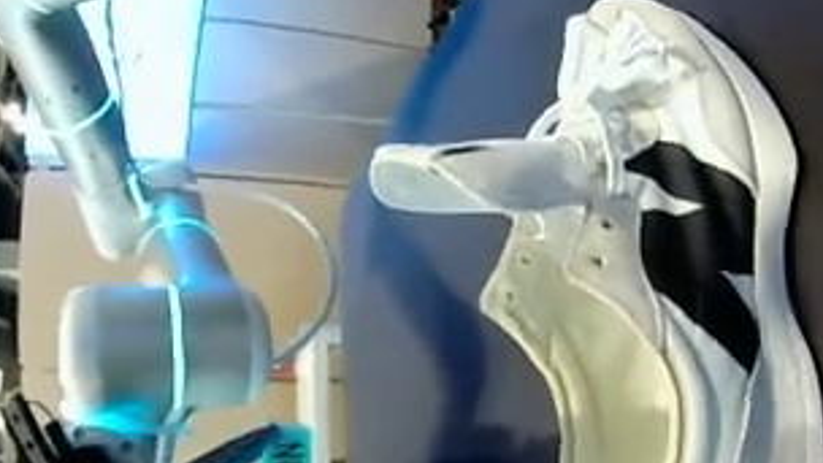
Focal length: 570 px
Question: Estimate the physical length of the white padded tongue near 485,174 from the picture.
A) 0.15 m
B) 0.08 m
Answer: B)

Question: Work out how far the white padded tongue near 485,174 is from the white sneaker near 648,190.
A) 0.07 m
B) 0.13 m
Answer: A)

